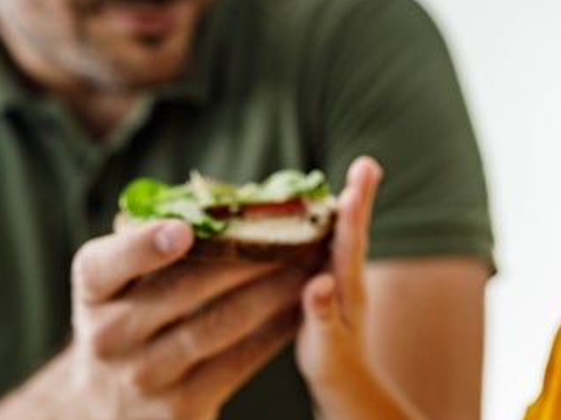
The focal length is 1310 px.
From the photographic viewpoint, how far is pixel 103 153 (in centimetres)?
148

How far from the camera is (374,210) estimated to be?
4.56 ft

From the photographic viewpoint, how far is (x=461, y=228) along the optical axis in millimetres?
1349

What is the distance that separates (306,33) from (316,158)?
0.49 feet

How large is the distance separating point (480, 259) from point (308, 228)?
30 cm

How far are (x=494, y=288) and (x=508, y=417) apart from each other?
0.56 metres

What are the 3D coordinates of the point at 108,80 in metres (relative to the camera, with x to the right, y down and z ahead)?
(-0.20, -0.15, 1.53)

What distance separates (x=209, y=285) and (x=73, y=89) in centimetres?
54

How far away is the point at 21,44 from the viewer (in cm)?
161

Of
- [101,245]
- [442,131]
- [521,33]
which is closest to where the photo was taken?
[101,245]

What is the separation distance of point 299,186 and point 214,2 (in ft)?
1.69

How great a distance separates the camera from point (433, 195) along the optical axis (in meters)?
1.37

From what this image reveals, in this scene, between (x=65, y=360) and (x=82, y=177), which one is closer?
(x=65, y=360)

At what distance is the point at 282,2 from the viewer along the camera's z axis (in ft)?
5.28

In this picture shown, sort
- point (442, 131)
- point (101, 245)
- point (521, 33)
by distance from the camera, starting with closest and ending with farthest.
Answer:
point (101, 245) → point (442, 131) → point (521, 33)

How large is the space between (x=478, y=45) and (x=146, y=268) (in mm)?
4746

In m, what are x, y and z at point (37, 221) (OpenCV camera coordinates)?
(-0.27, 0.01, 1.48)

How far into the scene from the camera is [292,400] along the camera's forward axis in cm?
148

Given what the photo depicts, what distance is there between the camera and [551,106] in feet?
18.8

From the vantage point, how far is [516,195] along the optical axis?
5.82 m

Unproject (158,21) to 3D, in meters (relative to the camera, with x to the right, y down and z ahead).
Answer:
(-0.13, -0.21, 1.46)

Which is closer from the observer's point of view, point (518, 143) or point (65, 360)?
point (65, 360)

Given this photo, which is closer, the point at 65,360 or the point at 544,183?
the point at 65,360
